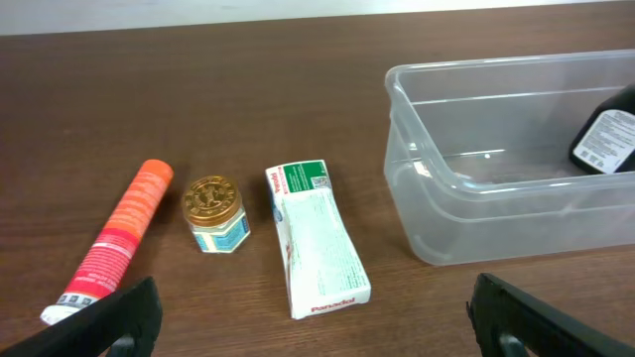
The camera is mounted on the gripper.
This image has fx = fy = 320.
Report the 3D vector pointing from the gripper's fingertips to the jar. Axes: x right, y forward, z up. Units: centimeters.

-7.3, 12.8, 1.9

